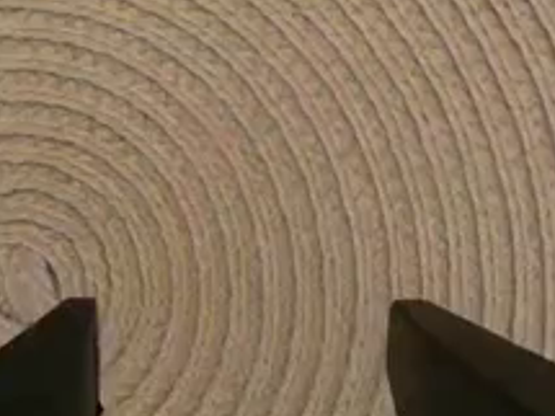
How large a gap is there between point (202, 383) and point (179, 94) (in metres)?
0.052

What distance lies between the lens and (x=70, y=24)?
150 mm

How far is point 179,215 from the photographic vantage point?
0.151 metres

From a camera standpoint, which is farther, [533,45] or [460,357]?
[533,45]

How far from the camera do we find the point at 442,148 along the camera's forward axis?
0.154 meters

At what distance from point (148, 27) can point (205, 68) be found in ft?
0.042

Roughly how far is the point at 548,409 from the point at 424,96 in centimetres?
8.4

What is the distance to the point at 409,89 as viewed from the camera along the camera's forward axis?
0.503ft

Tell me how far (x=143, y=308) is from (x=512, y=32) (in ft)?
0.267

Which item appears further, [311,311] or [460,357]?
[311,311]

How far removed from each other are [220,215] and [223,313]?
0.057 ft

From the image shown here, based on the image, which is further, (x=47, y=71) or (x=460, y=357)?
(x=47, y=71)

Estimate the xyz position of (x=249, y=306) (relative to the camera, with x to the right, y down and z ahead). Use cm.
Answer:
(-0.6, 1.7, 15.1)

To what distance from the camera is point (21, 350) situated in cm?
8.6

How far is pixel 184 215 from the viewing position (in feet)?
0.495

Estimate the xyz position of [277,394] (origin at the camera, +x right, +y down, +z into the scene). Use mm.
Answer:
(0, 33, 151)

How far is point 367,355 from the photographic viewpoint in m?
0.152

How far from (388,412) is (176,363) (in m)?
0.038

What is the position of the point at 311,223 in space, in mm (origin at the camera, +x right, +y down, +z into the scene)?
(5, 3, 152)

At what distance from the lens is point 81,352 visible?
9.0 cm

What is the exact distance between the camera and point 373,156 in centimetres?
15.3
